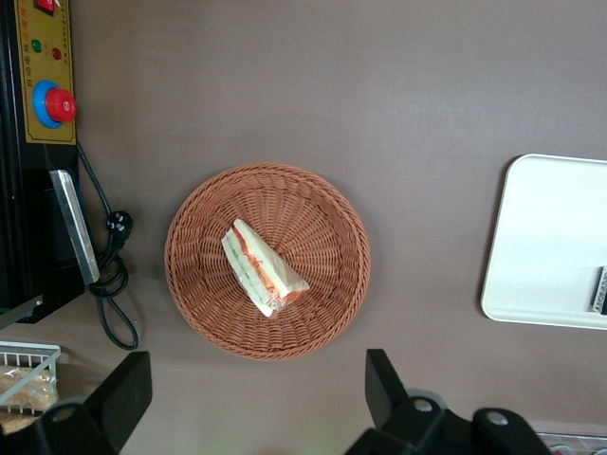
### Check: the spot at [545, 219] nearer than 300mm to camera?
nope

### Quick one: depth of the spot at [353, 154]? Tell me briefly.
The spot at [353, 154] lies at roughly 548mm from the camera.

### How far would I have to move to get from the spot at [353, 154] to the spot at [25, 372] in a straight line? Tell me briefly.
Between the spot at [353, 154] and the spot at [25, 372], the distance is 614mm.

